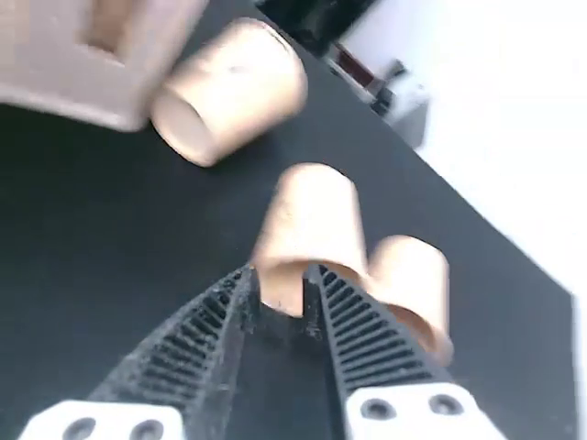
Input: What's the camera depth reading for the point at (256, 123)? Round it.
Output: The camera is 11 inches from the point at (256, 123).
Input: What's the camera depth reading for the point at (396, 359)? Round it.
Output: The camera is 4 inches from the point at (396, 359).
Input: What's the camera depth reading for the point at (485, 392)? Round it.
Output: The camera is 15 inches from the point at (485, 392).
Input: What's the camera depth reading for the point at (496, 51)? Round it.
Output: The camera is 41 inches from the point at (496, 51).
Input: What's the camera depth reading for the point at (198, 208)? Round it.
Output: The camera is 11 inches from the point at (198, 208).
